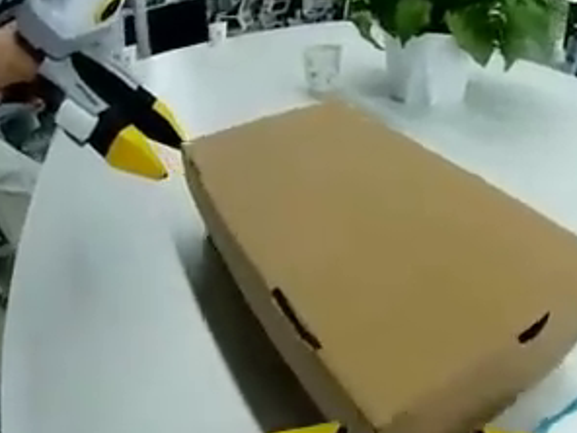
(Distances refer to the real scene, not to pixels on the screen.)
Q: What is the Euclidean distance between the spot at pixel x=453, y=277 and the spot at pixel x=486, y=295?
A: ~1.7 centimeters
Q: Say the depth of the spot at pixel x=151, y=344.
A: ~28.4 centimeters
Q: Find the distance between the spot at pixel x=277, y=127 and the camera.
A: ~32.2 centimeters
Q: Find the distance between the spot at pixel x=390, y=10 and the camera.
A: ~53.9 centimeters
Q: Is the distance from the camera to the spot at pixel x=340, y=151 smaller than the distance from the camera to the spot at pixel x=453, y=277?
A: no
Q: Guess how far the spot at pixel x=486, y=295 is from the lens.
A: ~15.1 centimeters
